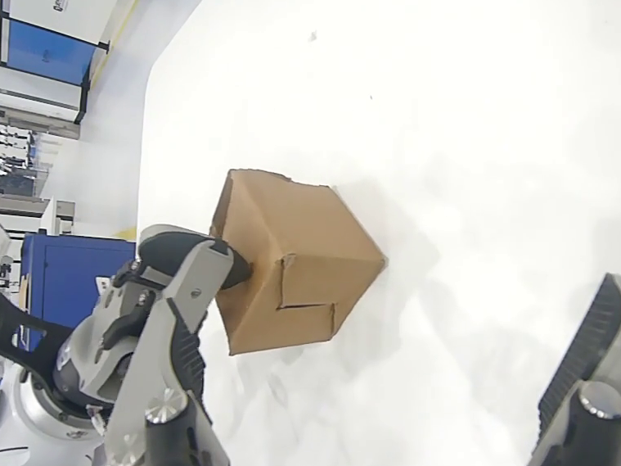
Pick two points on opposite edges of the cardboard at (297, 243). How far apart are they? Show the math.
Physical span ≈ 10.9 cm
Opposite edges: (292, 181), (306, 343)
Span in pixels = sqrt((306 - 292)^2 + (343 - 181)^2) = 163 px
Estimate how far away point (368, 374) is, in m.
0.260
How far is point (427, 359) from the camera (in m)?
0.228
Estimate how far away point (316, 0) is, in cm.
33.1
